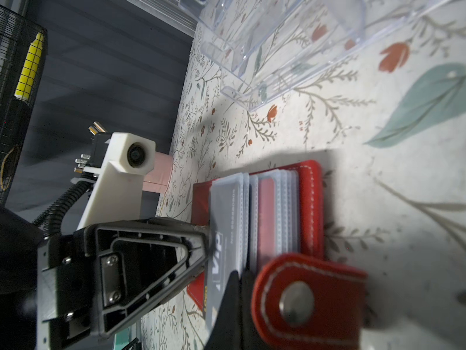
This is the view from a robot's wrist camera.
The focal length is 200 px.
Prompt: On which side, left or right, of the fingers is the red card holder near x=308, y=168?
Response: right

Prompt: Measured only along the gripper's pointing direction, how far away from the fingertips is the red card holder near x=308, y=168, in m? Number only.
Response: 0.012

